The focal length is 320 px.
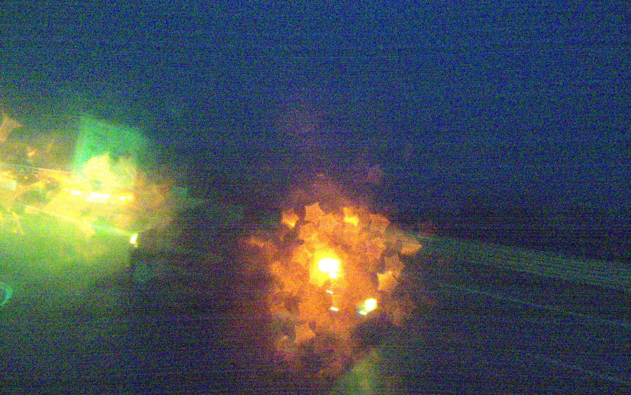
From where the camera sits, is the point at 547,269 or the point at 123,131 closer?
the point at 547,269

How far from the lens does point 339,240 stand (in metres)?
3.14

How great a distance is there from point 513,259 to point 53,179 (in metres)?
16.8

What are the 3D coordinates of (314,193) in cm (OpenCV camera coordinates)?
(-3, -13, 331)

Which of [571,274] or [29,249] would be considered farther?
[571,274]

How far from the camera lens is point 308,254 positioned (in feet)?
10.5

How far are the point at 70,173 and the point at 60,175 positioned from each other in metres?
1.17

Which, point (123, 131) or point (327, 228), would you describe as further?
point (123, 131)

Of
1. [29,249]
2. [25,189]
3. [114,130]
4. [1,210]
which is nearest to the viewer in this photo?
[29,249]

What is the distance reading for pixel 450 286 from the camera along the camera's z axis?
8080 mm

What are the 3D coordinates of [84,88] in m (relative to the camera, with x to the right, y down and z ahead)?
(-9.03, -4.43, 12.63)

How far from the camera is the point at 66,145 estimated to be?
13914 mm

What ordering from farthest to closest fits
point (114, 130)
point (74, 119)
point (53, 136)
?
point (53, 136) > point (114, 130) > point (74, 119)

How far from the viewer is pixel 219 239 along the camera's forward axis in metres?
3.89

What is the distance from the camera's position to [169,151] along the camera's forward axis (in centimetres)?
1534

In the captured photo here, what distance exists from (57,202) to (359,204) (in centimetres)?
1408

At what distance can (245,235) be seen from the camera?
3594 mm

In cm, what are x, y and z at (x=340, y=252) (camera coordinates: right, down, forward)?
(22, 43, 310)

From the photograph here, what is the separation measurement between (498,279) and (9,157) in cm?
2395

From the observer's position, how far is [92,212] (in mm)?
13394

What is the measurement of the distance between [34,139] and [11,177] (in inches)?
220

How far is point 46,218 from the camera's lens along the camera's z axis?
1001 centimetres

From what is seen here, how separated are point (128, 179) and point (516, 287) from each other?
1560 centimetres
